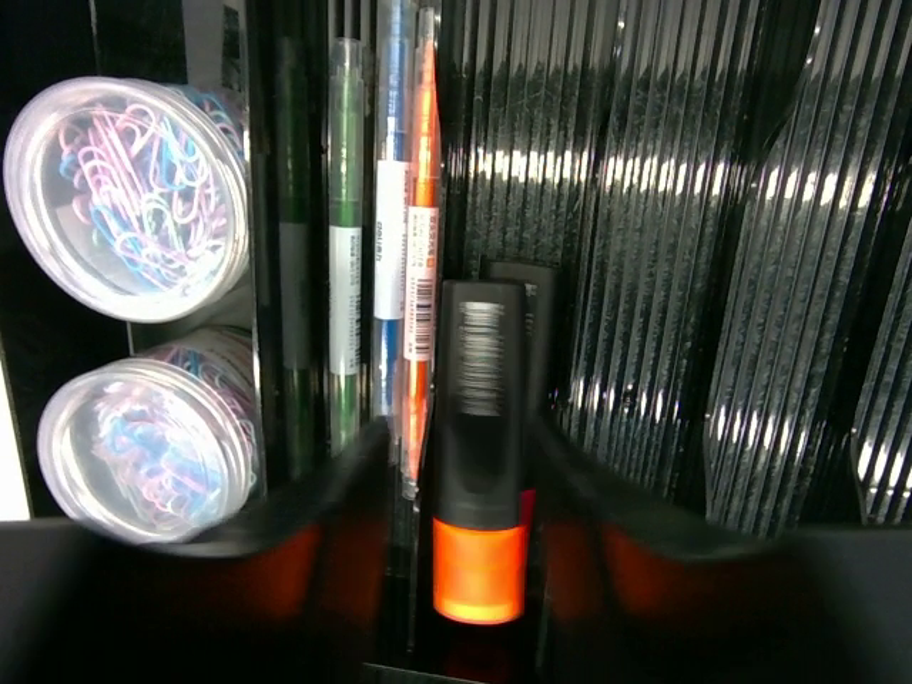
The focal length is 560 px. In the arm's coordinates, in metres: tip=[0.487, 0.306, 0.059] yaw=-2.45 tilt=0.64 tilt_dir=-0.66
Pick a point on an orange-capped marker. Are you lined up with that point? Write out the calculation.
Orange-capped marker: pixel (479, 413)
Spot straight below the gripper: (470, 399)
Offset right in the image ~ 0.002 m
Offset up in the image ~ -0.004 m
Image right, in the arm's axes = (cos(yaw), sin(yaw)) = (cos(-2.45), sin(-2.45)) = (-0.770, -0.638)
Image up, in the arm's axes = (-sin(yaw), cos(yaw)) = (0.638, -0.770)
Move = offset right * image right + offset up * image up = 0.002 * (-0.770, -0.638) + (-0.004) * (0.638, -0.770) = (-0.004, 0.002) m
Target = tip + move = (0.487, 0.306) + (-0.004, 0.002) = (0.483, 0.308) m
Distance to move = sqrt((-0.004)**2 + 0.002**2) = 0.004 m
Lined up (within 0.02 m)? 0.004 < 0.02, so yes
